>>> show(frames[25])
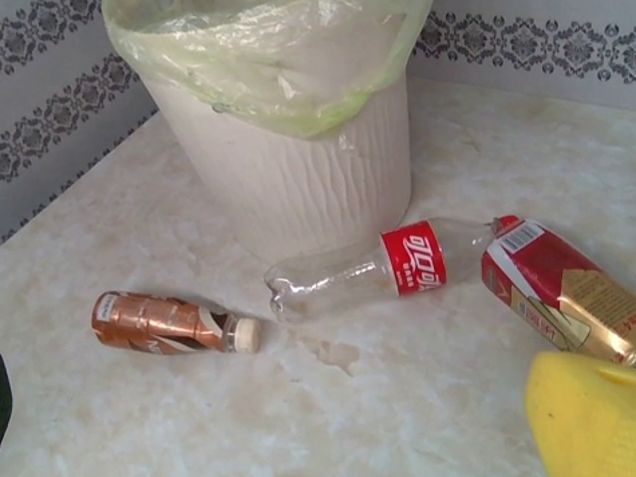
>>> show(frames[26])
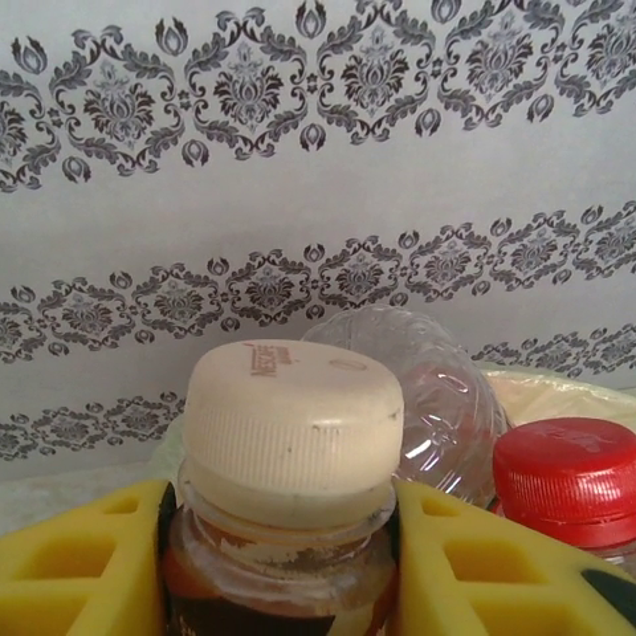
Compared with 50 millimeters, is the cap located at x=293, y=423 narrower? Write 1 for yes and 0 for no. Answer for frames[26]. 1
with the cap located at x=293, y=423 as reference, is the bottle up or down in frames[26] down
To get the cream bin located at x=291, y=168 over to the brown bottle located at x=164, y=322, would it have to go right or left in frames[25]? left
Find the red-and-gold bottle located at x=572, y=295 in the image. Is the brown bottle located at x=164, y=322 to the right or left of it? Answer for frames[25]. left
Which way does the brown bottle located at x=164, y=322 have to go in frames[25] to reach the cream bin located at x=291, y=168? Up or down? up
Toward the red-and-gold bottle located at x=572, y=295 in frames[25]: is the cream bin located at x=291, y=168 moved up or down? down
